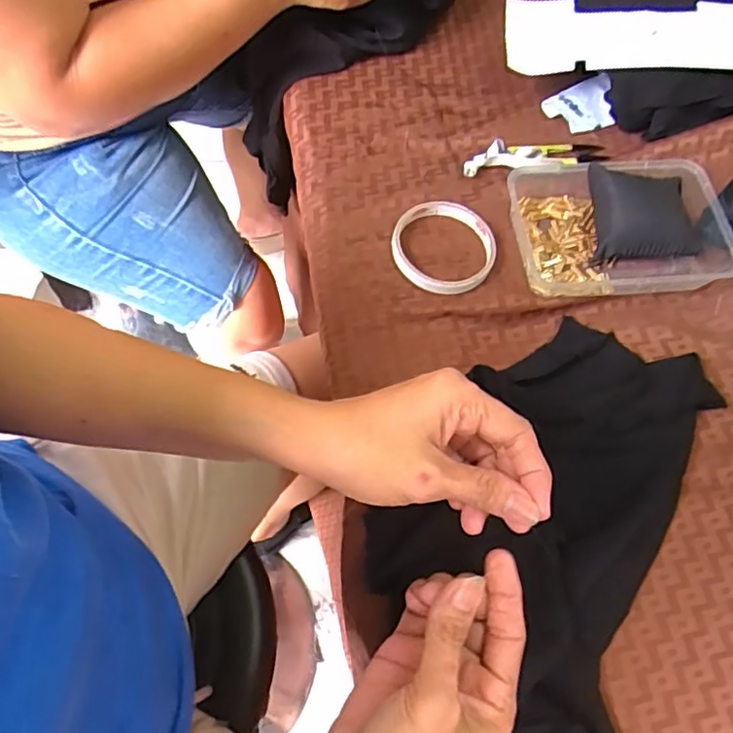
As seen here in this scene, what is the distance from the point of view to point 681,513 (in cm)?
43.1

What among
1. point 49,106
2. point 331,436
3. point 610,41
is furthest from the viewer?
point 610,41

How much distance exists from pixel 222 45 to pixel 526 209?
289 mm

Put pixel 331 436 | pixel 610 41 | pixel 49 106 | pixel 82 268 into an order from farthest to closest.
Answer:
pixel 82 268
pixel 610 41
pixel 49 106
pixel 331 436

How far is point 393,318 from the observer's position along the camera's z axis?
1.499 feet

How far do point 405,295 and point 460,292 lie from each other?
4.4 cm

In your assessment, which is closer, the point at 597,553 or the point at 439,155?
the point at 597,553

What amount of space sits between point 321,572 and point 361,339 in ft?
2.188

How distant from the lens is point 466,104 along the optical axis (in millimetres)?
565

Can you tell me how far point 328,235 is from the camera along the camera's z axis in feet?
1.595

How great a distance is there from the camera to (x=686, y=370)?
0.462 meters

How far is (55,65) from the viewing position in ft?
1.430

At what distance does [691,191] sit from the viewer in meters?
0.516

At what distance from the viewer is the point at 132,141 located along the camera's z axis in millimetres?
658

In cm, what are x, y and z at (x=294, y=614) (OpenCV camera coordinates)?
(-12.2, 41.8, 98.4)

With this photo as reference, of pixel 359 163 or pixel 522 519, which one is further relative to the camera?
pixel 359 163

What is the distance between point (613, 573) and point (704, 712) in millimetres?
101

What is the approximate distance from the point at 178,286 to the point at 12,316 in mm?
348

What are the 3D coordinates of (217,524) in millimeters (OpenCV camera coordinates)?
(-133, 141, 520)

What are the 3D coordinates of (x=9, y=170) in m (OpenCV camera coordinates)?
(-0.378, -0.207, 0.618)

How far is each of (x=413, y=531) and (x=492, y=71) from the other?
0.459 meters

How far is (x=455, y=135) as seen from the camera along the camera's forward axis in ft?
1.778
